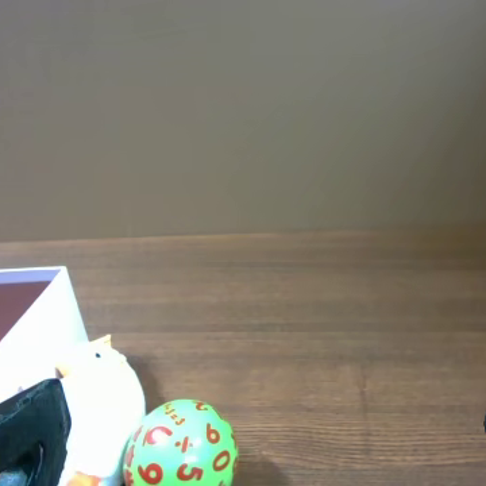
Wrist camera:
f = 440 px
[request] Knock the white duck seen at (99, 404) into the green numbered ball seen at (181, 446): which way does the green numbered ball seen at (181, 446) go on camera, right or left?
[reply] Right
[request] To set a cup down right next to the white duck seen at (99, 404), which side of the image should it go on, left or right?
[reply] Left
